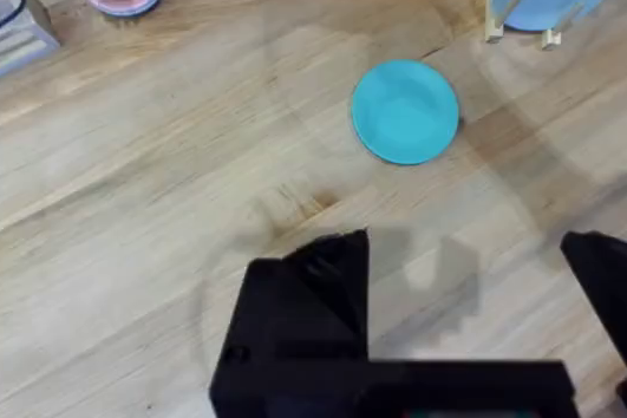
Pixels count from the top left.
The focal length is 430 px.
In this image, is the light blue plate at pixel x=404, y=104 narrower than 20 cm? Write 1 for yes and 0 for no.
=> 1
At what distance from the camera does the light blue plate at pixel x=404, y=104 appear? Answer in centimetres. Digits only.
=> 46.1
